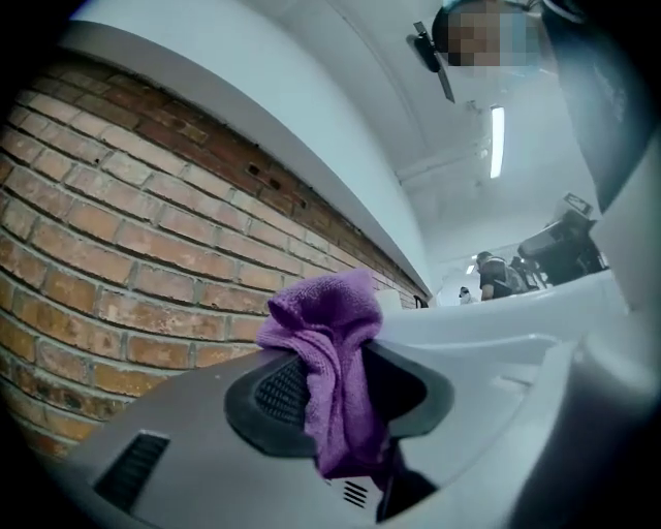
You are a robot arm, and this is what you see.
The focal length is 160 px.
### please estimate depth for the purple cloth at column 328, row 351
~8.0cm

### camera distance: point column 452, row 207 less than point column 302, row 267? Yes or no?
no

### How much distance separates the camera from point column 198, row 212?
~25.9cm

